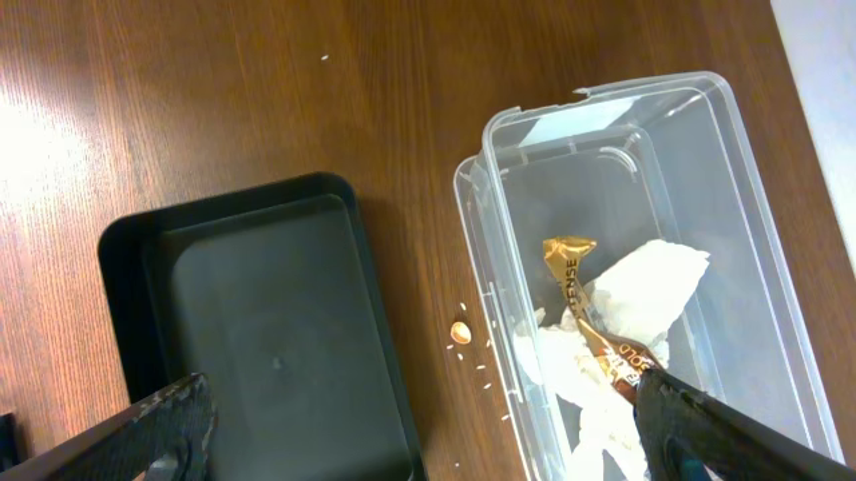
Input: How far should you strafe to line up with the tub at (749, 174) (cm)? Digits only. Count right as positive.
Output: 22.9
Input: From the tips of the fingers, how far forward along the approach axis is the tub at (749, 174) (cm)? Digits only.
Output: 22.8
